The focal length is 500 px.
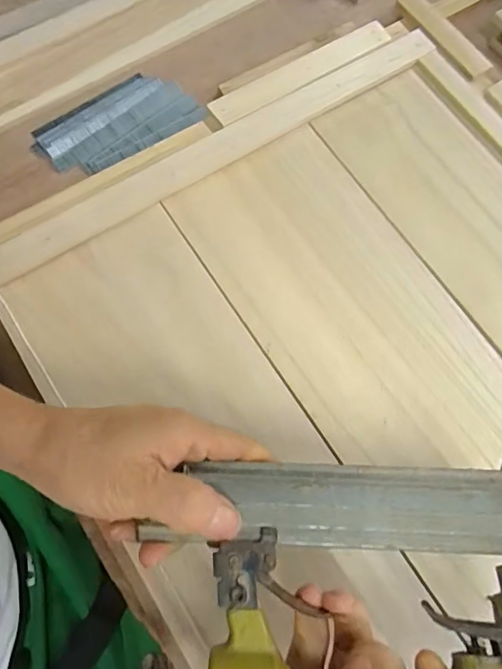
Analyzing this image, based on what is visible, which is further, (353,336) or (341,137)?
(341,137)

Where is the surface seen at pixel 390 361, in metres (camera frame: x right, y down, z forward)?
(0.107, 0.020, 0.386)

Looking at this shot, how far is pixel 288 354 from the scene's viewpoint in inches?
14.84

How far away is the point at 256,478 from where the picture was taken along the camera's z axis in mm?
268

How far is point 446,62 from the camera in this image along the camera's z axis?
17.91 inches

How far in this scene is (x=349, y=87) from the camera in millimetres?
443

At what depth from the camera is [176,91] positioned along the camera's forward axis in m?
0.444

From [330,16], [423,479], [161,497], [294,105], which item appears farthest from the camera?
[330,16]

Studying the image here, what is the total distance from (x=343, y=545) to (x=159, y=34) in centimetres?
45.9

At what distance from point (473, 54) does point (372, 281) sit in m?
0.249

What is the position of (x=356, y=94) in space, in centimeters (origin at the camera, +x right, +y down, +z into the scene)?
(9.6, -21.9, 44.3)

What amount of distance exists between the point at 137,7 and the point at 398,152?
0.280 meters

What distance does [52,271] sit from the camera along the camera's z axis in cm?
38.0

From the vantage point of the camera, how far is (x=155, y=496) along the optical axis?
0.774 feet

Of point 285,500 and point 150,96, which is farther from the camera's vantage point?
point 150,96

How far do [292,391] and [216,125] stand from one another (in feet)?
0.774

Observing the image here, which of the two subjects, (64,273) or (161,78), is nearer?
(64,273)

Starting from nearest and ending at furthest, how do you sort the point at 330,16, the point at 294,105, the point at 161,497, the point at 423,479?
1. the point at 161,497
2. the point at 423,479
3. the point at 294,105
4. the point at 330,16

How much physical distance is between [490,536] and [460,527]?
15 mm

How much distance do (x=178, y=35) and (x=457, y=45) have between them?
26.3 cm

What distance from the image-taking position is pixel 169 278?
384 millimetres

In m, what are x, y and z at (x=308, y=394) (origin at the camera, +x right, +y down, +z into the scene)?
(0.042, 0.044, 0.369)

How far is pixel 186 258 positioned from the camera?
1.273ft
